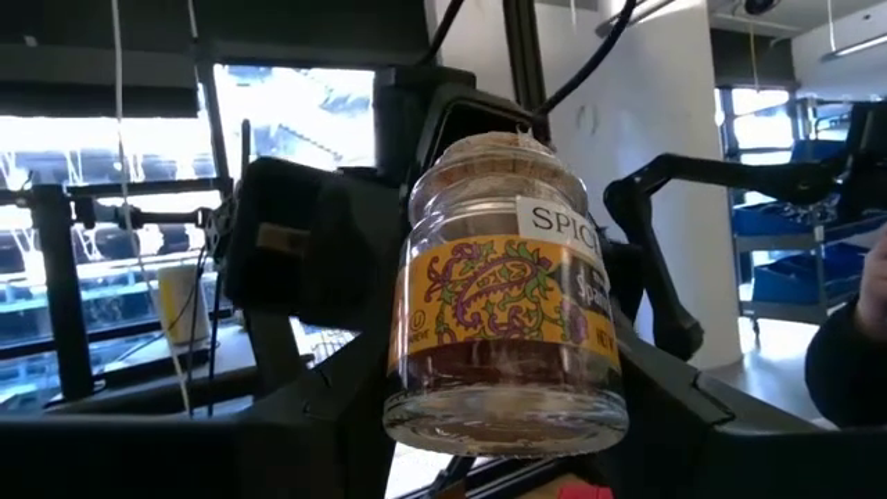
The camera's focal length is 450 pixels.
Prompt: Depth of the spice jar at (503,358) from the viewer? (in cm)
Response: 6.8

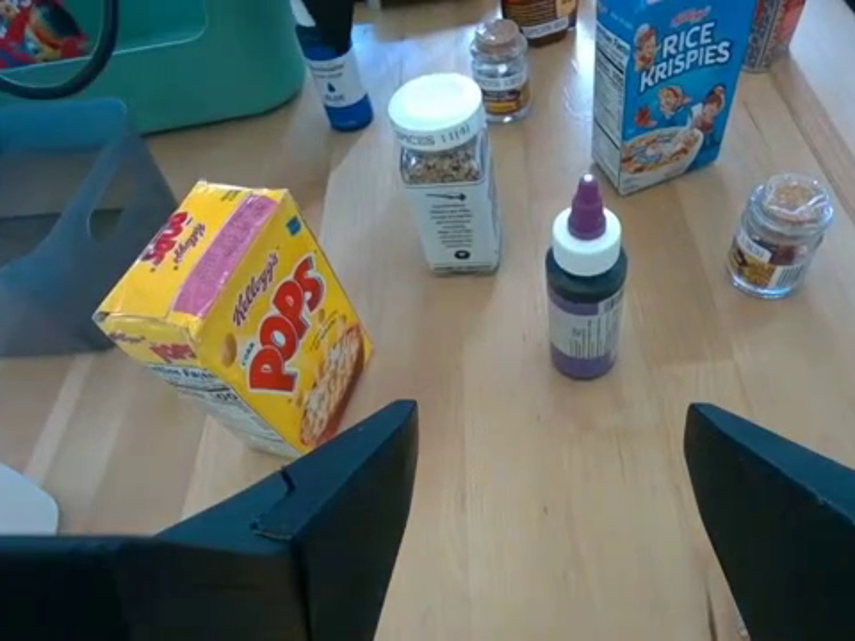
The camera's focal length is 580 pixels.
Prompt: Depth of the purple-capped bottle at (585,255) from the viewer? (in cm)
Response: 22.9

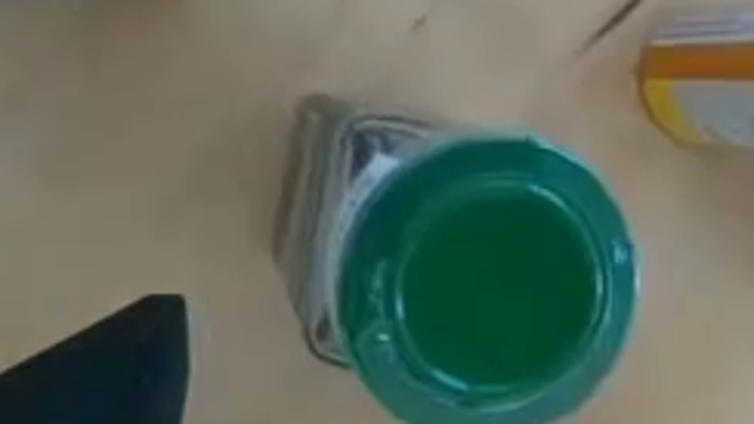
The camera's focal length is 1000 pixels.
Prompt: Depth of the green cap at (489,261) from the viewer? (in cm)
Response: 13.6

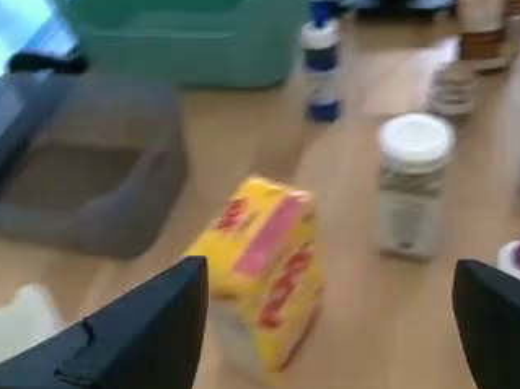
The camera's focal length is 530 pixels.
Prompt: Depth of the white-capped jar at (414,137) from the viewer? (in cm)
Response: 33.6

